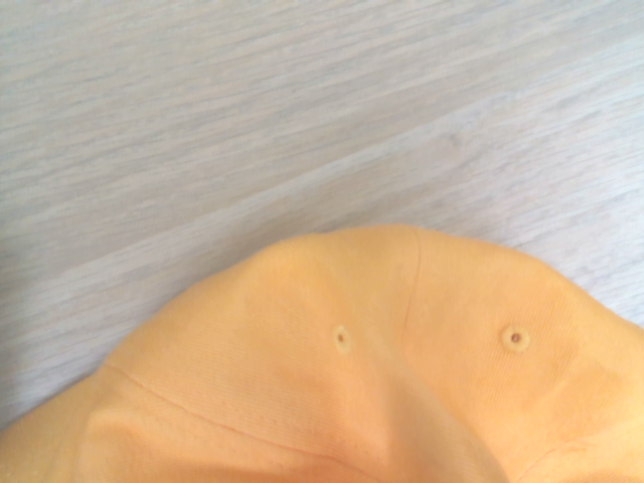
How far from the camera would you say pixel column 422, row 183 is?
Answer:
about 22.1 centimetres
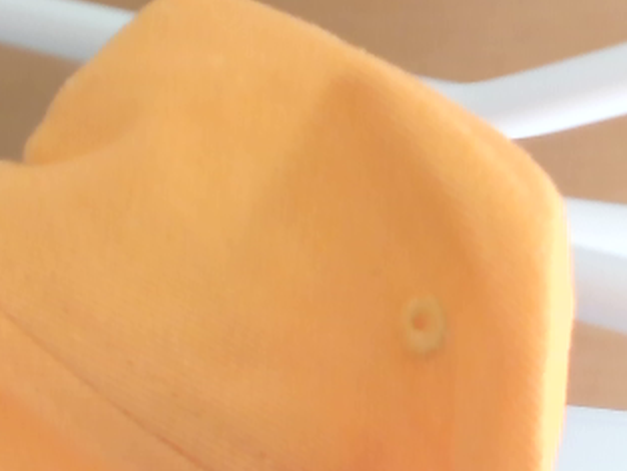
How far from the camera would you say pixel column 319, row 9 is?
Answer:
about 194.6 centimetres
